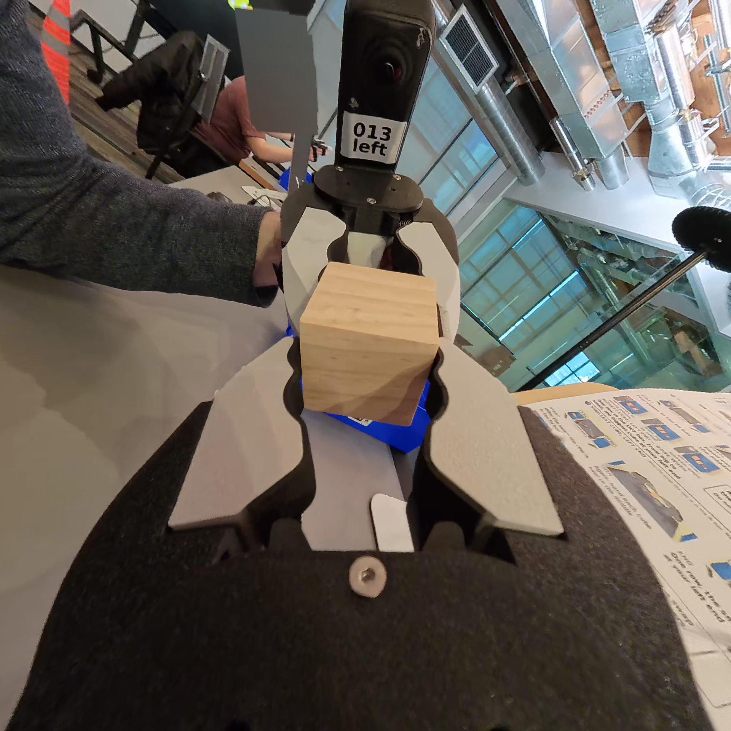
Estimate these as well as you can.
- In this picture, how far from the camera is point <136, 344>?
- 33.3 cm
- What is the depth value of point <72, 126>?
- 27.3 cm
- Is point <383, 86> out past 30 cm from the camera? Answer yes or no.
- no
- Find the distance between point <136, 344> and point <296, 398>.
- 32.6 cm
